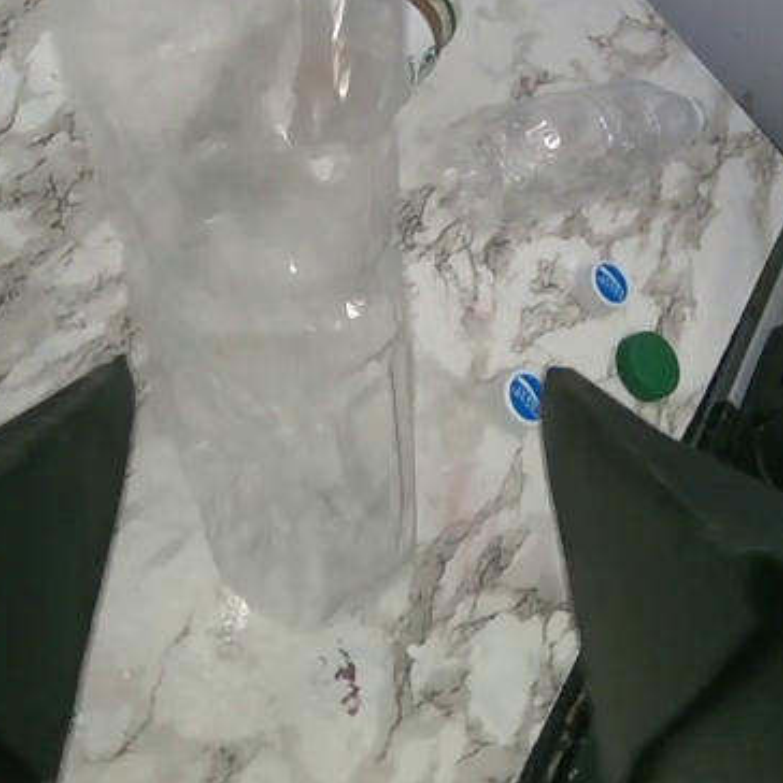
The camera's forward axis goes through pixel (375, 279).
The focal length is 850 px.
Prompt: how far is the bottle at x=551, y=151 from the camera along each axis (x right, y down, z forward)? give three numbers in cm.
Response: (10.7, -7.8, 51.3)

